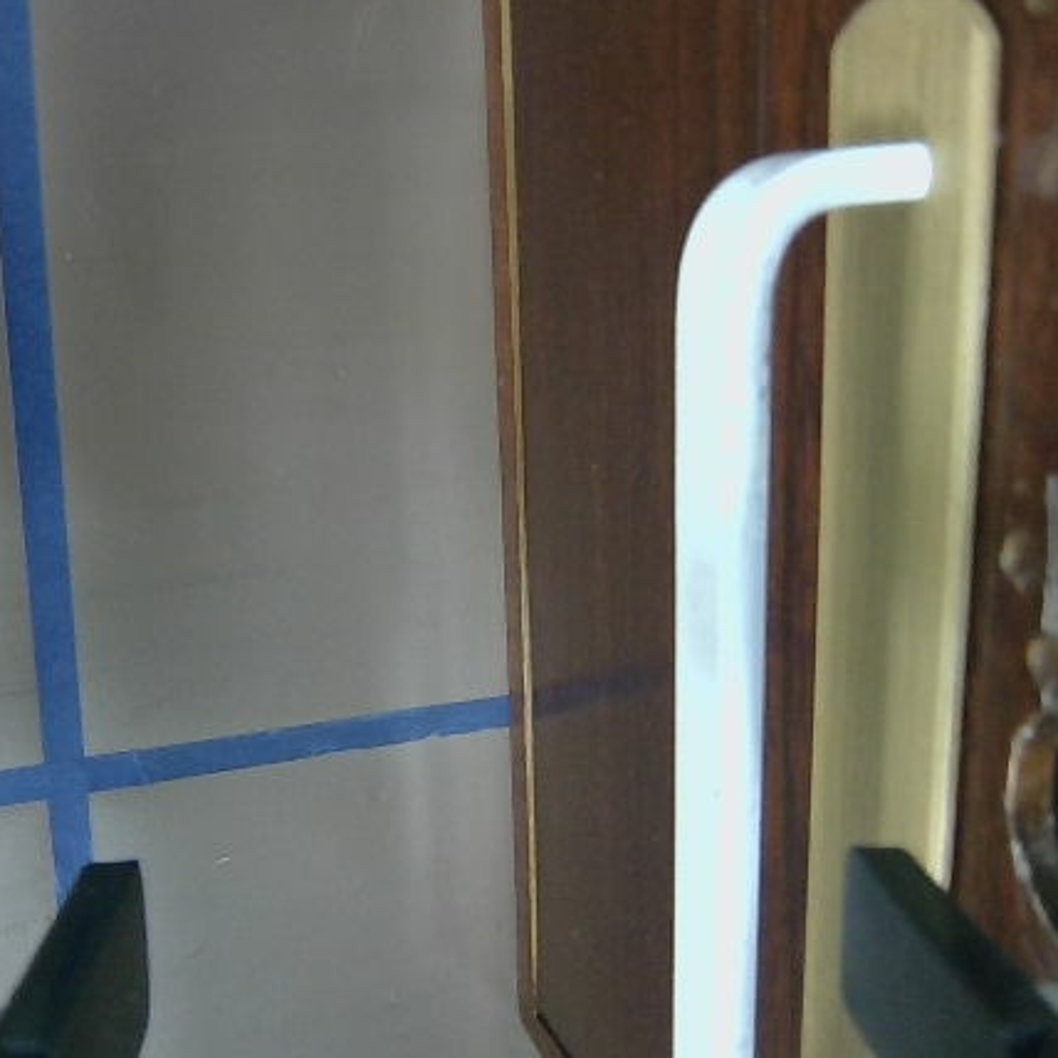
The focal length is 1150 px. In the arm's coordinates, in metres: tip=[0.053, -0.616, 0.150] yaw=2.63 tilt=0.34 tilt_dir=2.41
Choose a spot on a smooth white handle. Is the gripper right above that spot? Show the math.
Smooth white handle: at (727, 614)
Where the gripper would land: (258, 585)
Error right in the image ≈ 0.036 m
Error up in the image ≈ 0.035 m, ignoring height (the point only appears below the landing spot because of the viewpoint)
Image right, in the arm's axes = (cos(yaw), sin(yaw)) = (cos(2.63), sin(2.63)) = (-0.872, 0.490)
Image up, in the arm's axes = (-sin(yaw), cos(yaw)) = (-0.490, -0.872)
Move = error right * image right + error up * image up = 0.036 * (-0.872, 0.490) + 0.035 * (-0.490, -0.872) = (-0.049, -0.013) m
Goal = tip + move = (0.053, -0.616) + (-0.049, -0.013) = (0.004, -0.629) m
Distance to move = sqrt((-0.049)^2 + (-0.013)^2) = 0.051 m
Lined up (within 0.02 m)? 0.051 >= 0.02, so no
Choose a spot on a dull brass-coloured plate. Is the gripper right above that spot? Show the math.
Dull brass-coloured plate: at (893, 614)
Where the gripper would land: (258, 585)
Error right in the image ≈ 0.065 m
Error up in the image ≈ 0.032 m, ignoring height (the point only appears below the landing spot because of the viewpoint)
Image right, in the arm's axes = (cos(yaw), sin(yaw)) = (cos(2.63), sin(2.63)) = (-0.872, 0.490)
Image up, in the arm's axes = (-sin(yaw), cos(yaw)) = (-0.490, -0.872)
Move = error right * image right + error up * image up = 0.065 * (-0.872, 0.490) + 0.032 * (-0.490, -0.872) = (-0.072, 0.004) m
Goal = tip + move = (0.053, -0.616) + (-0.072, 0.004) = (-0.019, -0.612) m
Distance to move = sqrt((-0.072)^2 + 0.004^2) = 0.072 m
Lined up (within 0.02 m)? 0.072 >= 0.02, so no
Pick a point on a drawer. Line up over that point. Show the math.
Drawer: at (1039, 339)
Where the gripper would land: (258, 585)
Error right in the image ≈ 0.066 m
Error up in the image ≈ 0.074 m
Image right, in the arm's axes = (cos(yaw), sin(yaw)) = (cos(2.63), sin(2.63)) = (-0.872, 0.490)
Image up, in the arm's axes = (-sin(yaw), cos(yaw)) = (-0.490, -0.872)
Move = error right * image right + error up * image up = 0.066 * (-0.872, 0.490) + 0.074 * (-0.490, -0.872) = (-0.094, -0.032) m
Goal = tip + move = (0.053, -0.616) + (-0.094, -0.032) = (-0.041, -0.648) m
Distance to move = sqrt((-0.094)^2 + (-0.032)^2) = 0.099 m
Lined up before moving (within 0.02 m)? 0.099 >= 0.02, so no
